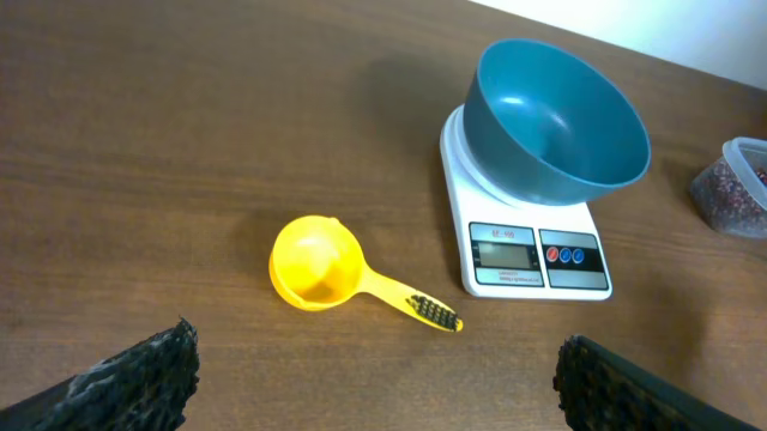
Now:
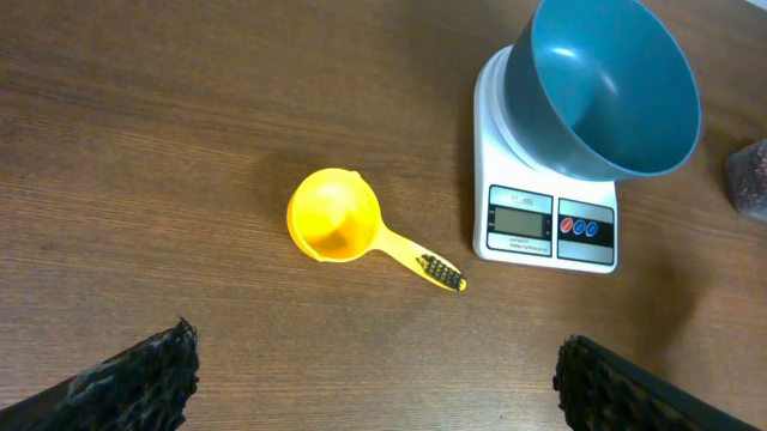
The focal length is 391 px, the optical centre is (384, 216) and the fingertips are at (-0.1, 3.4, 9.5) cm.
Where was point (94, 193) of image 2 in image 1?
[70, 265]
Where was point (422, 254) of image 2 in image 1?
[411, 295]
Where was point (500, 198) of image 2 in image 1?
[481, 234]
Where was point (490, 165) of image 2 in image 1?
[466, 205]
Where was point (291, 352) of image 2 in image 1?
[284, 415]
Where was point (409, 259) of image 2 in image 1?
[398, 300]
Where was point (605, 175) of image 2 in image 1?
[577, 195]
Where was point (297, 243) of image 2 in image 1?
[280, 293]
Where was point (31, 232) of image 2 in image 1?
[0, 310]
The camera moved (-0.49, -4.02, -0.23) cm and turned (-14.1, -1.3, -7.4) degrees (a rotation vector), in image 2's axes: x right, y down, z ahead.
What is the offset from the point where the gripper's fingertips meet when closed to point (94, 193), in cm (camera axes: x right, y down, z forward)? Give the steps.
Match in image 1: (70, 265)
Lens distortion: small
Corrected for the turn = (70, 265) rotated by (14.1, 1.3, 7.4) degrees = (83, 128)
Disparity in y = 128 - 193 = -65 px
Pixels from centre = 128 - 216 = -88 px
Depth = (focal length * move down - pixels from centre * move ahead) / disparity = (391 * (-4.02) - (-88) * (-0.23)) / (-65) = (-1571.82 - 20.24) / (-65) = -1592.06 / (-65) = 24.5 cm
Right of the camera: about -18.4 cm
Down from the camera: about -1.5 cm
From the fingertips = (right, down, depth) - fingertips = (-18.4, -1.5, 24.5) - (-0.1, 3.4, 9.5) = (-18.3, -4.9, 15.0) cm
Between the fingers? no
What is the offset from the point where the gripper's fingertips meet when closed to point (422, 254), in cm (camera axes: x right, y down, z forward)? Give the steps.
Match in image 1: (411, 295)
Lens distortion: small
Corrected for the turn = (411, 295) rotated by (14.1, 1.3, 7.4) degrees = (415, 201)
Disparity in y = 201 - 254 = -53 px
Pixels from centre = 201 - 216 = -15 px
Depth = (focal length * move down - pixels from centre * move ahead) / disparity = (391 * (-4.02) - (-15) * (-0.23)) / (-53) = (-1571.82 - 3.45) / (-53) = -1575.27 / (-53) = 29.7 cm
Right of the camera = (x - centre x) * depth / focal length = (422 - 384) * 29.7 / 391 = 2.9 cm
Down from the camera = (y - centre y) * depth / focal length = (254 - 216) * 29.7 / 391 = 2.9 cm
From the fingertips = (right, down, depth) - fingertips = (2.9, 2.9, 29.7) - (-0.1, 3.4, 9.5) = (3.0, -0.5, 20.2) cm
Between the fingers? no
